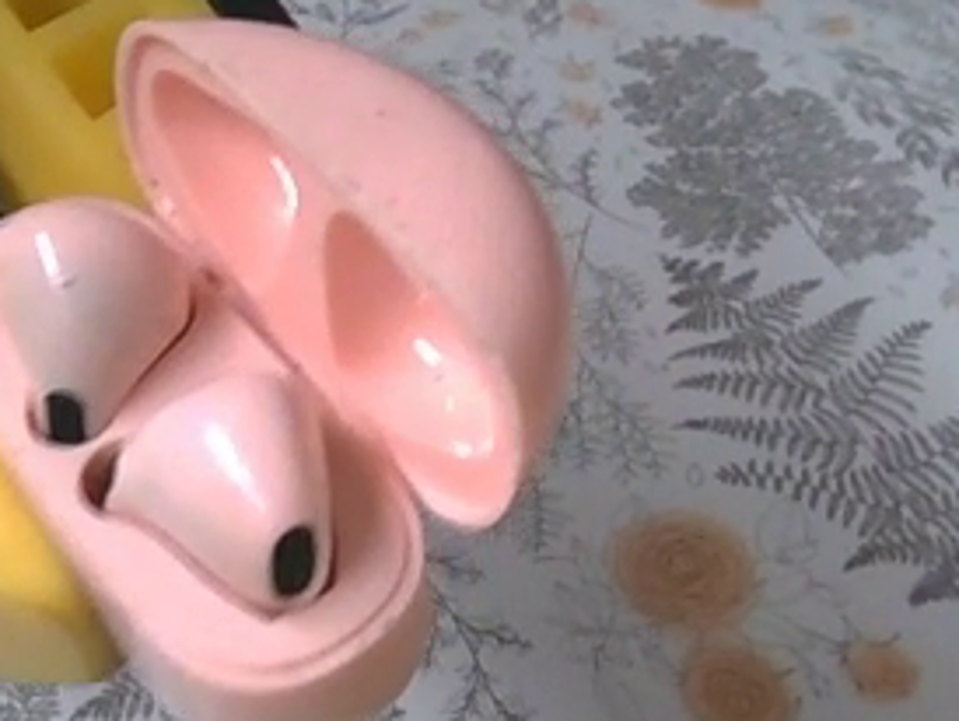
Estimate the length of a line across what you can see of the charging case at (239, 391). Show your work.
Physical span ≈ 4.2 cm
Endpoints: (88, 588), (460, 107)
Span in the image = √((460 − 88)² + (588 − 107)²) = 608 px
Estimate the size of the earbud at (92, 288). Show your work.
Physical span ≈ 1.4 cm
Endpoints: (67, 205), (125, 396)
Span in the image = √((125 − 67)² + (396 − 205)²) = 200 px
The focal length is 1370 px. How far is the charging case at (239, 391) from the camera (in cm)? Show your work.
Distance from the camera = focal length × physical span ÷ span in the image = 1370 × 4.2 ÷ 608 = 9.5 cm
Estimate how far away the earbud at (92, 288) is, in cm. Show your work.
Distance from the camera = focal length × physical span ÷ span in the image = 1370 × 1.4 ÷ 200 = 9.6 cm
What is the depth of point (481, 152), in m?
0.092
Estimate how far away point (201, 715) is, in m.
0.096
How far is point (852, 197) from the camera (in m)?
0.498
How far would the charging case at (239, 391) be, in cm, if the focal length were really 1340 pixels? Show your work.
Distance from the camera = focal length × physical span ÷ span in the image = 1340 × 4.2 ÷ 608 = 9.3 cm
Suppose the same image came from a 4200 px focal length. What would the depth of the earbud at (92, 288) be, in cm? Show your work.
Distance from the camera = focal length × physical span ÷ span in the image = 4200 × 1.4 ÷ 200 = 29.4 cm
